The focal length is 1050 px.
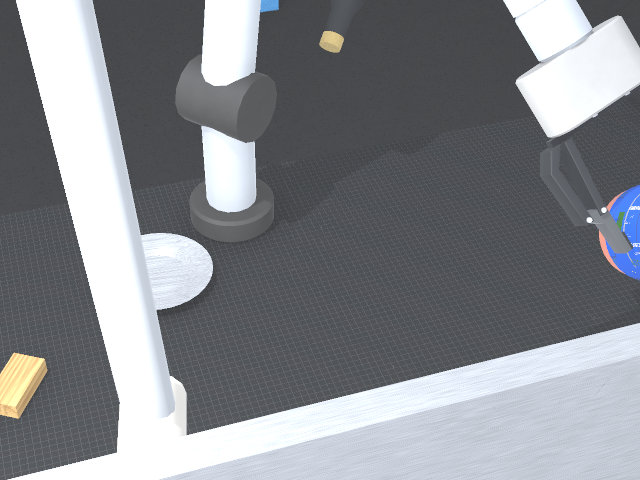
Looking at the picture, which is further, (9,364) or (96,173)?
(9,364)

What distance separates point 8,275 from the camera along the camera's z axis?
1.318m

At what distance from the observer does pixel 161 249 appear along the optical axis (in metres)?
1.348

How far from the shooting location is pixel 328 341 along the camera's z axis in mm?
1239

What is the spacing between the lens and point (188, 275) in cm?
131.7

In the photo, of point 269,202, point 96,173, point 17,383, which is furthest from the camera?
point 269,202

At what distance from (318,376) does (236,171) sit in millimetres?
291

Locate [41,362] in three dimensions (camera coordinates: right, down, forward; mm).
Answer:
(-312, 137, 1181)

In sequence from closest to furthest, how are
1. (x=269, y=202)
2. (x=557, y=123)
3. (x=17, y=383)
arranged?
(x=557, y=123) < (x=17, y=383) < (x=269, y=202)

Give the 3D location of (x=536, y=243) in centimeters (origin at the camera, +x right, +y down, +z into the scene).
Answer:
(28.3, 0.5, 137.8)

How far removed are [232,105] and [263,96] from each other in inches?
2.02

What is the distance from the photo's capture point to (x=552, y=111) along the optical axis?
849 millimetres

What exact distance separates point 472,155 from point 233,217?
384 mm

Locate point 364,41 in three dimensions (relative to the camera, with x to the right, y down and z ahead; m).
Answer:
(0.126, -0.563, 2.989)

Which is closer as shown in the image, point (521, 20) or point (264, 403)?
point (521, 20)

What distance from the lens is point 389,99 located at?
276.4cm

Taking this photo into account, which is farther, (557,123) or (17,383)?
(17,383)

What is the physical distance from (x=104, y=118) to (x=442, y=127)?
78.12 inches

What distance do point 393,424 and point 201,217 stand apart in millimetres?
898

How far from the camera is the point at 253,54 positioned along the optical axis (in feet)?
4.081

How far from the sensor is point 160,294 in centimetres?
129.0

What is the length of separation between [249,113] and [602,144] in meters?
0.579

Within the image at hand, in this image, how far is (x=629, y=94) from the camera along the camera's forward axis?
874 millimetres
